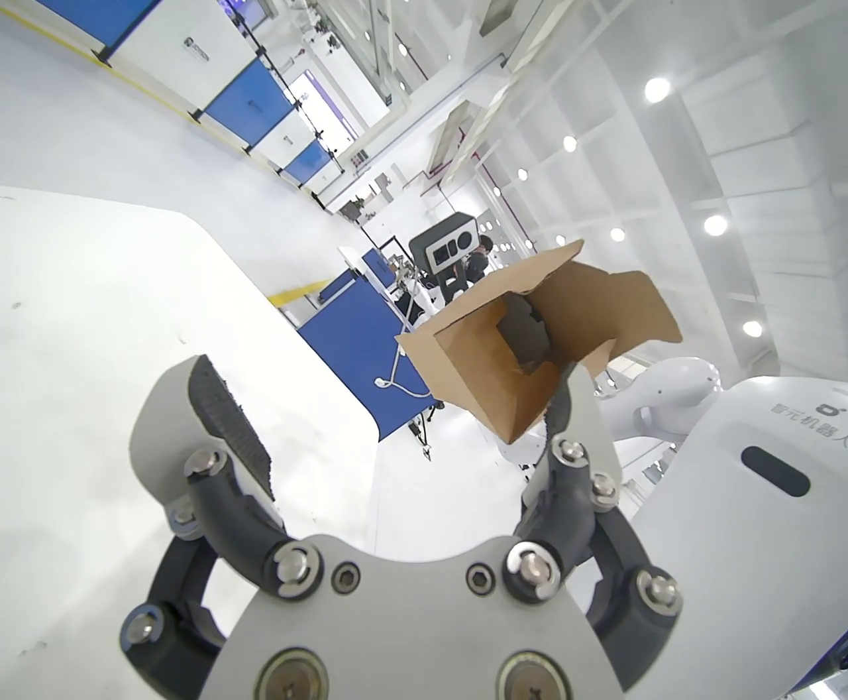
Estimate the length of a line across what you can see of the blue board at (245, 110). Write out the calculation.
Physical size ~ 77.2 cm
Endpoints: (228, 128), (275, 81)
Size in the image = sqrt((275 - 228)**2 + (128 - 81)**2) = 66 px
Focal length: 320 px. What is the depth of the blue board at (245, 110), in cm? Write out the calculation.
Depth = focal length * physical size / size in the image = 320 * 77.2 / 66 = 374.3 cm
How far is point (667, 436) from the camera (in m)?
0.53
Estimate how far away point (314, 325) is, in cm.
124.9
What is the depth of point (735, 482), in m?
0.31
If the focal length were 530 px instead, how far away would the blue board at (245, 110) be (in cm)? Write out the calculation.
Depth = focal length * physical size / size in the image = 530 * 77.2 / 66 = 619.9 cm
